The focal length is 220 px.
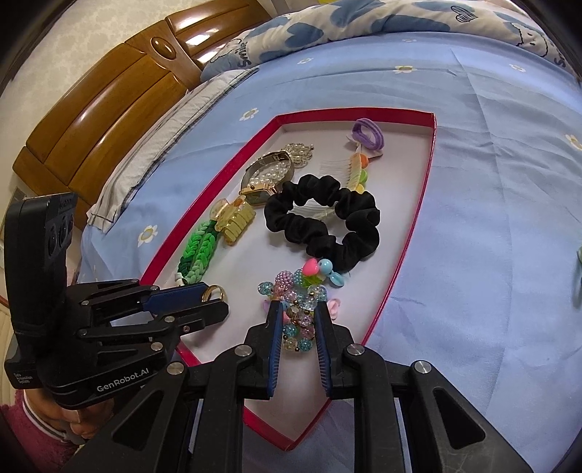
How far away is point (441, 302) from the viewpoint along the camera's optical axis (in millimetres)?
110

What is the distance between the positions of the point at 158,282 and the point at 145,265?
0.063 metres

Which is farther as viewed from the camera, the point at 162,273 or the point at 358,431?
the point at 162,273

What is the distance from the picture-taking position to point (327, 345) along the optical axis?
82 millimetres

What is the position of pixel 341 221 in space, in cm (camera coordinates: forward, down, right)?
(15.3, -2.0, 3.1)

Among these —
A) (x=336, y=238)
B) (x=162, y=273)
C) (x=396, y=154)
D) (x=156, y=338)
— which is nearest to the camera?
(x=156, y=338)

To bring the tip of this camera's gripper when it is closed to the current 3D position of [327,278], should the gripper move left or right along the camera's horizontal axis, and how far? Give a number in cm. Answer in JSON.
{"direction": "right", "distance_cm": 2.0}

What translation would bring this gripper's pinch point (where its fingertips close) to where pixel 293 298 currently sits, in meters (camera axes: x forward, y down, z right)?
(0.010, -0.006, -0.003)

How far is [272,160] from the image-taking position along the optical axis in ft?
0.747

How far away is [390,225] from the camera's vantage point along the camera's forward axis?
0.150 m

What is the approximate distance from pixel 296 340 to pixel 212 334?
0.245 feet

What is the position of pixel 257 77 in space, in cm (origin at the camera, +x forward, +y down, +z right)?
(56.3, -56.2, -12.5)

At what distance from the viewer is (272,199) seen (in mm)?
171

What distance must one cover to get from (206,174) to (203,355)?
26.4 cm

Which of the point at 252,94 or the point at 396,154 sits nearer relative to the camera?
the point at 396,154

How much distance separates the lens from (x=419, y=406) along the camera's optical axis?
4.8 cm

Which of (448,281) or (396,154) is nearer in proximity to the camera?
(448,281)

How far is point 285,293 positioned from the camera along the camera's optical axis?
14.4 cm

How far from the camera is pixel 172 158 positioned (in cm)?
45.5

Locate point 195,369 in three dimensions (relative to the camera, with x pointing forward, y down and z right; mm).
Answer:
(68, 44, -37)

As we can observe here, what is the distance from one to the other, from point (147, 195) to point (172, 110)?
494 mm

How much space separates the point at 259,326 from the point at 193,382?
4.1 centimetres

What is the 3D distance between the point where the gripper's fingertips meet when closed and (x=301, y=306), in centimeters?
0.6

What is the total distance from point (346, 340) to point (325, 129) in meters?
0.250

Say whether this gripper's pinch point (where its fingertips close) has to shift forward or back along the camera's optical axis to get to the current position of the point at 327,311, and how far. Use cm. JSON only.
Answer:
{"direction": "back", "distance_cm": 2.0}

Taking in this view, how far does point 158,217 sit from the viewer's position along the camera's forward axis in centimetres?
31.2

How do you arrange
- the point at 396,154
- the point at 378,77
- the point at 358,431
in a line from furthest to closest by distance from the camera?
the point at 378,77 → the point at 396,154 → the point at 358,431
